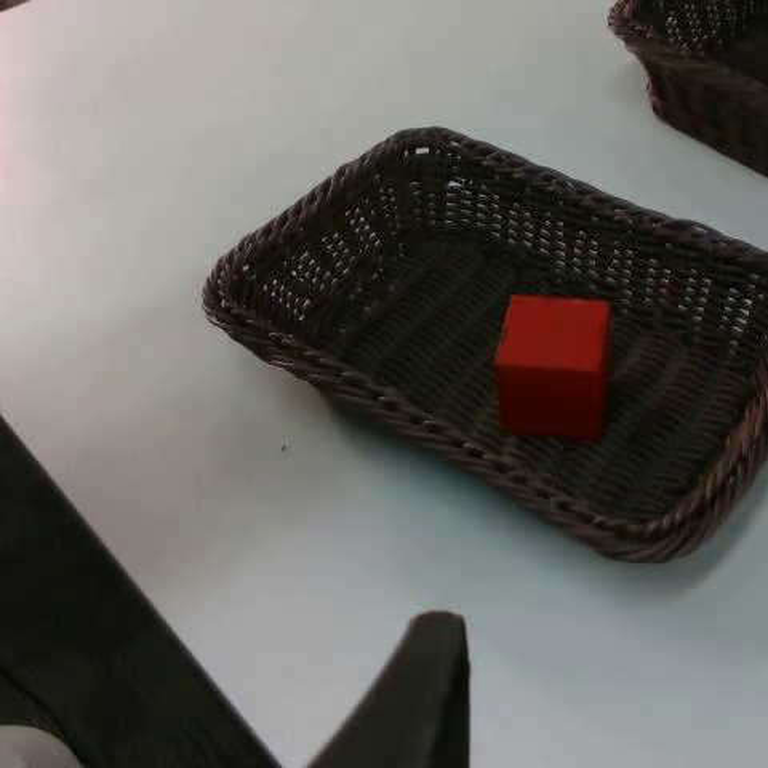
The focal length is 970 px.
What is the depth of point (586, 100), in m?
0.71
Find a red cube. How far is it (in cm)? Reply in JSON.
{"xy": [552, 351], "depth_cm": 45.7}
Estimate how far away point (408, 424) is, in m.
0.45
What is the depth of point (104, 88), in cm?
75.0
